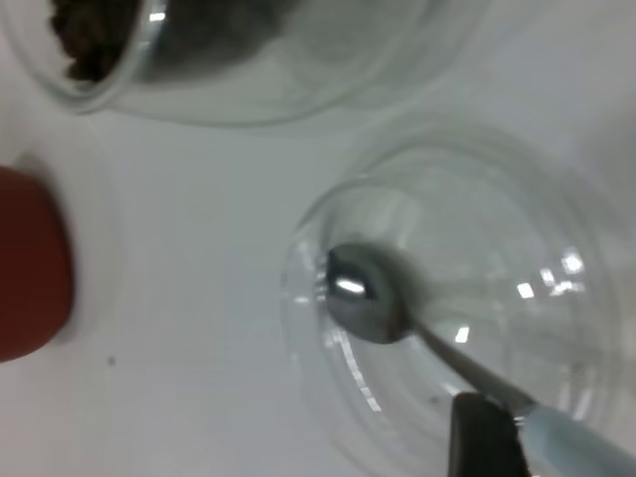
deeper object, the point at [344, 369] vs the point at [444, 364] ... point at [344, 369]
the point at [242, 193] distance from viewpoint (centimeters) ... 26
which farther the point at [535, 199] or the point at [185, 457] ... point at [185, 457]
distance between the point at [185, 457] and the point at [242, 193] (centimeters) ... 12
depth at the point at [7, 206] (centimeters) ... 35
